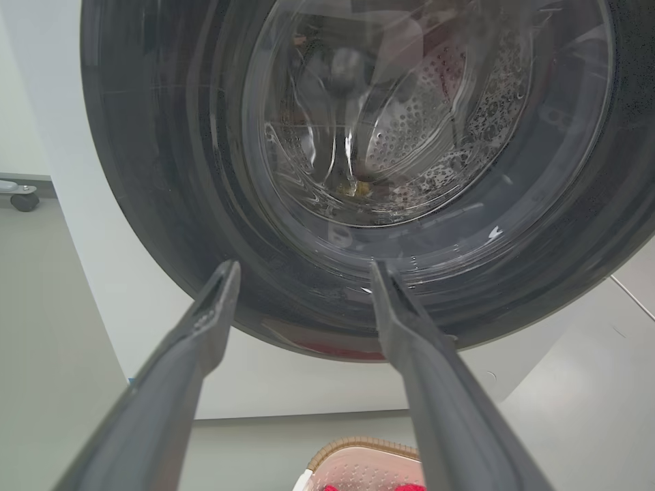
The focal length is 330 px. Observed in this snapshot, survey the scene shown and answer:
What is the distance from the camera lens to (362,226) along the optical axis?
0.366 meters

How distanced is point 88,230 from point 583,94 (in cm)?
44.2

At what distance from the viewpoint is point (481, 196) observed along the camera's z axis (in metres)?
0.352

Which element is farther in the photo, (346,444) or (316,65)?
(346,444)

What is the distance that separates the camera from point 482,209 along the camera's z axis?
0.353m

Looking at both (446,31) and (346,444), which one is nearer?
(446,31)

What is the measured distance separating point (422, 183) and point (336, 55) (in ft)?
0.498

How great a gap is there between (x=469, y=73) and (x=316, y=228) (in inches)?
7.70

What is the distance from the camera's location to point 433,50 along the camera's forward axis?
0.291 m

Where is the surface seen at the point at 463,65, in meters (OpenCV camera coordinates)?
(0.117, -0.156, 0.301)

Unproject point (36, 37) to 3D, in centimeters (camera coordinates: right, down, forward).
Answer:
(-18.4, -13.3, 19.5)

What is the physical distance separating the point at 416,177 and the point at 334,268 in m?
0.126

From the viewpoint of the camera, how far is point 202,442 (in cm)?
46.4

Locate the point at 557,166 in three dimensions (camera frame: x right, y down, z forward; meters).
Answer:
(0.204, -0.071, 0.312)

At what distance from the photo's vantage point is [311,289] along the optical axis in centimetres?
34.9

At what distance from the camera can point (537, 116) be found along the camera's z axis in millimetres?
309

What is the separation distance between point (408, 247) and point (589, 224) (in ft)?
0.545

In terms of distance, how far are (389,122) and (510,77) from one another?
107 mm

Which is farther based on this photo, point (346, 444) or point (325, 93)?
point (346, 444)

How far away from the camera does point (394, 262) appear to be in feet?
1.208

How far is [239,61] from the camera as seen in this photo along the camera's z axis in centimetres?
23.4
